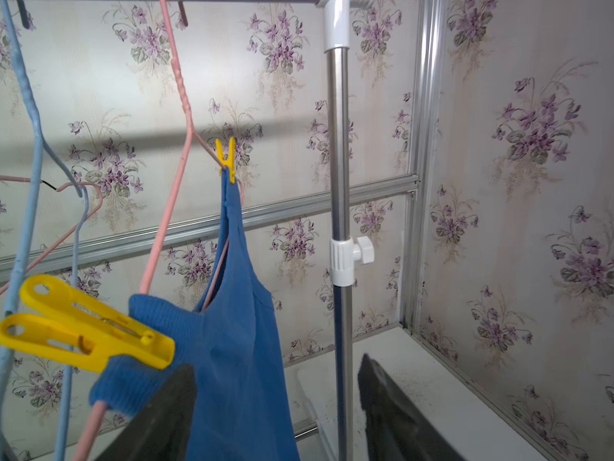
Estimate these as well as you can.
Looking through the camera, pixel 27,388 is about 0.451 m away.
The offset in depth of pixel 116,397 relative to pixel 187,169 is -0.400 m.
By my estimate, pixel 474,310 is 0.638 m from the camera.
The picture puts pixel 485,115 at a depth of 0.535 m.
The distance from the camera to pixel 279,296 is 0.643 m.
